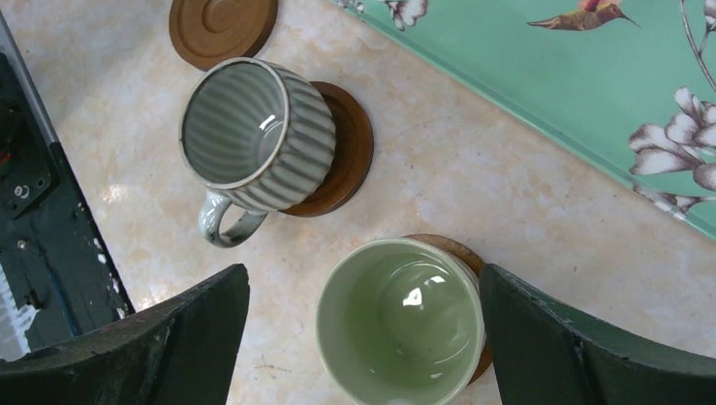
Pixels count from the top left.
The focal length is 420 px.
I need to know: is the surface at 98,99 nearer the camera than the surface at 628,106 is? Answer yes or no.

No.

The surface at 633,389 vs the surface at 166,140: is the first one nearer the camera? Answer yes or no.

Yes.

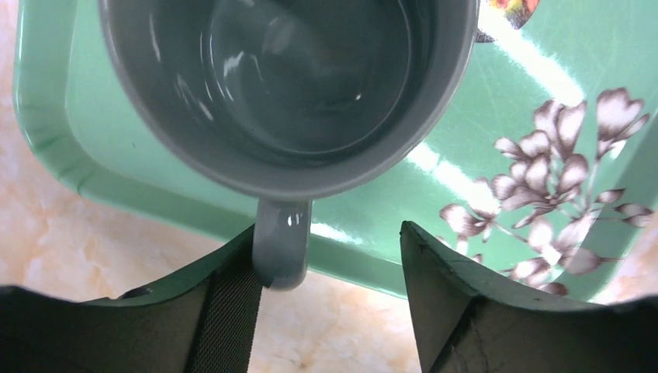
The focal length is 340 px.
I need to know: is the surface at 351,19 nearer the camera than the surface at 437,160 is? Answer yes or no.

Yes.

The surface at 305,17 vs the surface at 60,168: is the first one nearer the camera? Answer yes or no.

Yes.

